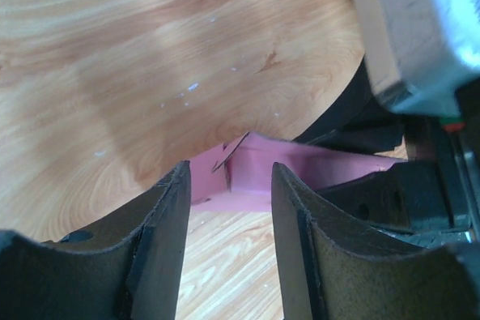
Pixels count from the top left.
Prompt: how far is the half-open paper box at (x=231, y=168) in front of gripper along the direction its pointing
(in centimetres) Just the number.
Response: 1.4

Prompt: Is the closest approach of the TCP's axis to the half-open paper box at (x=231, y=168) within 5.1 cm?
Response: yes

